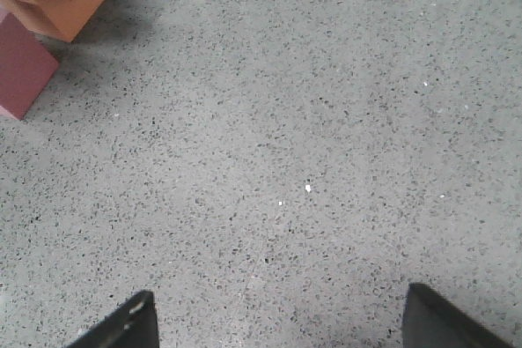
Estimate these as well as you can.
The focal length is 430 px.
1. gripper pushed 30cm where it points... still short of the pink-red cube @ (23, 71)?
No.
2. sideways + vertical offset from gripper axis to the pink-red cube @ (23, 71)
Left 20.5cm, then up 4.6cm.
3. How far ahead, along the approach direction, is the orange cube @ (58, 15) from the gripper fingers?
Roughly 29.0cm.
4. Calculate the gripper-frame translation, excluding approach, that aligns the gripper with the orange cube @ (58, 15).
Left 18.6cm, then up 8.8cm.
